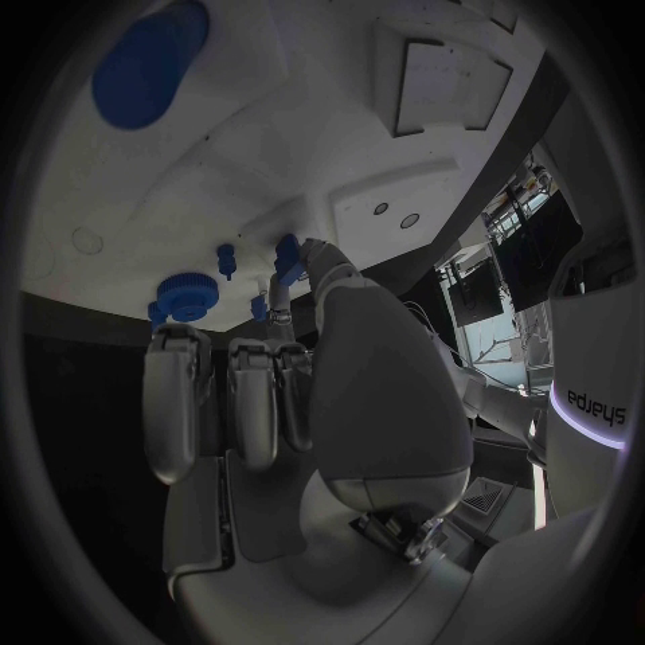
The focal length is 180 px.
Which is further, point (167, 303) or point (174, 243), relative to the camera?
point (167, 303)

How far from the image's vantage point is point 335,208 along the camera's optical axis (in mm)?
124

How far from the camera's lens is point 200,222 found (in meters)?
0.094

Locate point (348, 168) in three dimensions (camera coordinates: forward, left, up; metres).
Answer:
(0.100, -0.020, 0.079)

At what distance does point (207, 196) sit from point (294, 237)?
0.069 m

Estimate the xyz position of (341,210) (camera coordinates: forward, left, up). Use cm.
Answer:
(12.6, -1.8, 6.8)

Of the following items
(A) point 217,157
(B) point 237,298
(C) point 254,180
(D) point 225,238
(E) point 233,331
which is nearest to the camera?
(A) point 217,157

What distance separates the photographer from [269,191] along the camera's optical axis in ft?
0.320

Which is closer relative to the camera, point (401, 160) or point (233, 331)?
point (401, 160)

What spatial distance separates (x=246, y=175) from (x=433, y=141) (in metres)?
0.124

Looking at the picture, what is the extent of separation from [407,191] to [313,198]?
0.078 metres

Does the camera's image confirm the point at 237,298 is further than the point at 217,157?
Yes

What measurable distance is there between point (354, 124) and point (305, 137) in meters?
0.027

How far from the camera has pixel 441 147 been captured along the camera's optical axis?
90mm

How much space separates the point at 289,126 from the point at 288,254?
75 mm

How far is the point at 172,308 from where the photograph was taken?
134 mm

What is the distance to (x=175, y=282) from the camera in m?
0.123

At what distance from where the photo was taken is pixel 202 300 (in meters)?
0.148

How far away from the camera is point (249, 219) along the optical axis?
11.2 cm

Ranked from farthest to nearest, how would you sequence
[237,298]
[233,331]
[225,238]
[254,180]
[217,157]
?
[233,331] → [237,298] → [225,238] → [254,180] → [217,157]

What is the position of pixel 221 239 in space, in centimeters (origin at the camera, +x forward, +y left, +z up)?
(11.7, 7.2, 4.9)

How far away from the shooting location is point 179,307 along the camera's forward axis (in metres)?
0.135

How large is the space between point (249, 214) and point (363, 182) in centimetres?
8.2
